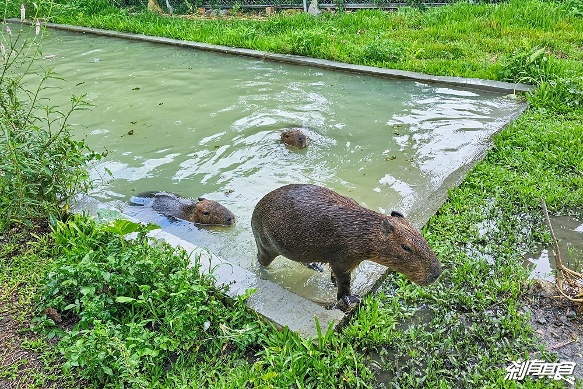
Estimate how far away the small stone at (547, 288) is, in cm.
295.9
